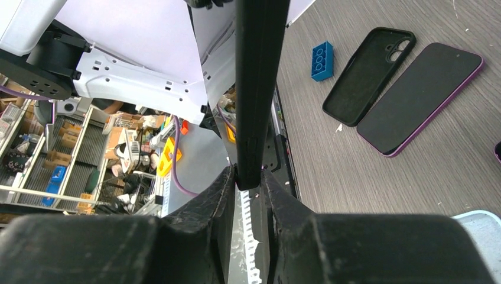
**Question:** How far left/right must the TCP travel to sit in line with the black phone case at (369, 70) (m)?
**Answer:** right 0.178

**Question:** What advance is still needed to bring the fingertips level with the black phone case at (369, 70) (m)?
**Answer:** 0.244

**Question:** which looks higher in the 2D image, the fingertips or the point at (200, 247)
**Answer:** the fingertips

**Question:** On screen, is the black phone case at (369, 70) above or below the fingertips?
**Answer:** above

